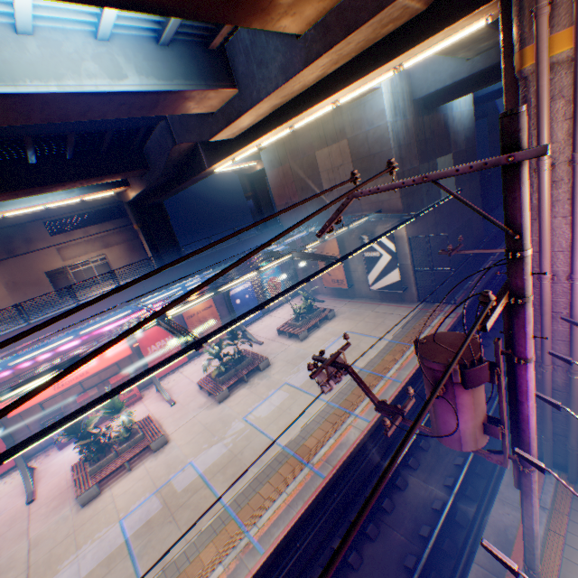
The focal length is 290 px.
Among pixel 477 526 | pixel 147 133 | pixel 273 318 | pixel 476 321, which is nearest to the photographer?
pixel 476 321

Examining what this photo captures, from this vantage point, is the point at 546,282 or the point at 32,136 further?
the point at 32,136

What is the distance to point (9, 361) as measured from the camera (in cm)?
1083

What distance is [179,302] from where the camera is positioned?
1.94 m

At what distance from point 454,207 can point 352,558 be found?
981 inches

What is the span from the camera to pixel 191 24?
884 cm

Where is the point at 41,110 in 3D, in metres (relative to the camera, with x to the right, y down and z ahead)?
(-6.90, -4.99, 8.08)

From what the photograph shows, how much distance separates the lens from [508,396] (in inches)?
157

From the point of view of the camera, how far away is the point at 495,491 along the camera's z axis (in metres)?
9.54

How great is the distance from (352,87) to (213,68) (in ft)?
16.1

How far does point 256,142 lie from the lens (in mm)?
13445

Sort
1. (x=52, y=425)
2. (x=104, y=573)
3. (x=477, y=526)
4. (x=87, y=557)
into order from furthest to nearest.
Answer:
(x=87, y=557) → (x=104, y=573) → (x=477, y=526) → (x=52, y=425)

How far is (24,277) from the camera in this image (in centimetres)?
3133

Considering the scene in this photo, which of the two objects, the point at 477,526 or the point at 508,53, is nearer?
the point at 508,53

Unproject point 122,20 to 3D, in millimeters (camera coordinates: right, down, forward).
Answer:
(-4585, -7394, 7953)

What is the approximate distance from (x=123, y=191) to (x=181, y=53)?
1827 centimetres

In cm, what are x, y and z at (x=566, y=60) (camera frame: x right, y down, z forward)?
(523, -431, 545)

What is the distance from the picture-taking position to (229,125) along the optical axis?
11.9 m

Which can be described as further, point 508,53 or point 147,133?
point 147,133

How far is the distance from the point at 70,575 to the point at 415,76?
29264mm

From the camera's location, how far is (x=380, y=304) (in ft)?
72.9

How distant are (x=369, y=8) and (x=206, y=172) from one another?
1299 cm

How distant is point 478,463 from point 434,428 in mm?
8575
